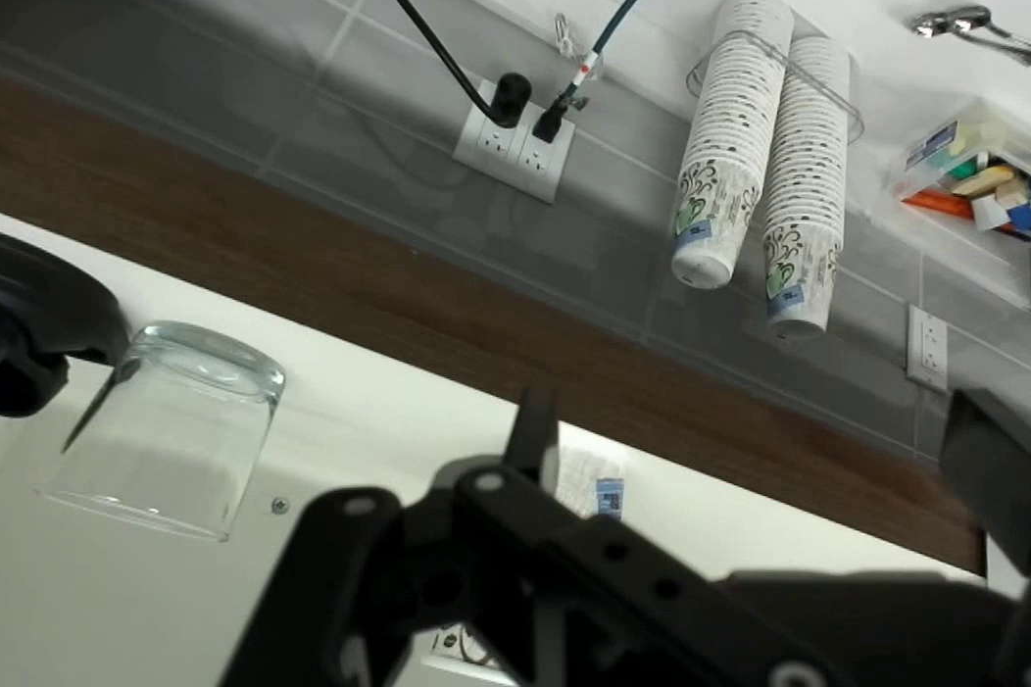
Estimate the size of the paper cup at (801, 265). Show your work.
Actual size: about 12.4 cm
Edge pixels: (801, 221), (801, 338)
Apparent size = 338 - 221 = 117 px
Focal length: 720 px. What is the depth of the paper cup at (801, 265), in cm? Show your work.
Depth = focal length * actual size / apparent size = 720 * 12.4 / 117 = 76.3 cm
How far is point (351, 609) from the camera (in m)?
0.086
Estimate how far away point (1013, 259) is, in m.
1.093
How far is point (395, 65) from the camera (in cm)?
74.1
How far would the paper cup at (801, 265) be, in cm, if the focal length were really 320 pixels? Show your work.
Depth = focal length * actual size / apparent size = 320 * 12.4 / 117 = 33.9 cm
